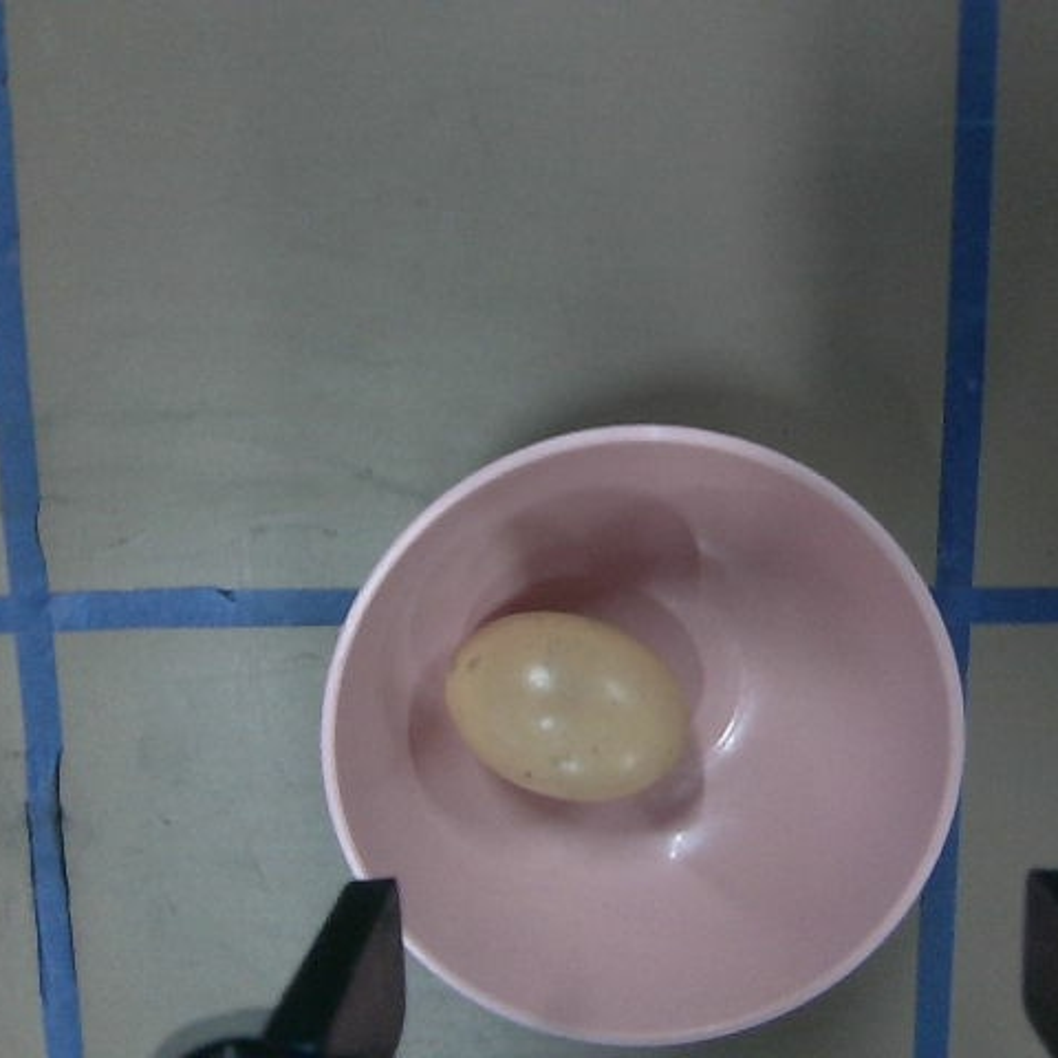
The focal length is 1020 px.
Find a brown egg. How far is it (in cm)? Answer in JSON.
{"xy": [567, 706], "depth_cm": 23.5}
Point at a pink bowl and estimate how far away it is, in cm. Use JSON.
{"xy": [679, 913], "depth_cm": 25.0}
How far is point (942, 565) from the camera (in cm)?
26.6
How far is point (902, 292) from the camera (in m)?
0.26
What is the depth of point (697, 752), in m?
0.27
